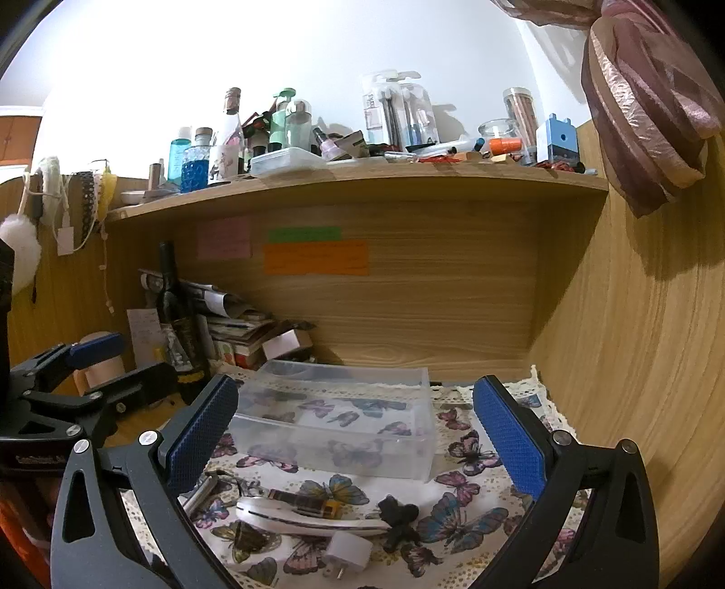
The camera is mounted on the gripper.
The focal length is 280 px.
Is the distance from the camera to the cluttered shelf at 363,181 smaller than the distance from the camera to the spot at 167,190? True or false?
true
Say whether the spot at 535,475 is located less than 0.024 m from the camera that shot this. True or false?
false
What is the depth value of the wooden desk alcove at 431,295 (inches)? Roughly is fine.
19 in
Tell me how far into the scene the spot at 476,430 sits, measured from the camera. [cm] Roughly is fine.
35 cm
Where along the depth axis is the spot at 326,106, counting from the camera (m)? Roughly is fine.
0.46 m
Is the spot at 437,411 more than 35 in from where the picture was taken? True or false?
false
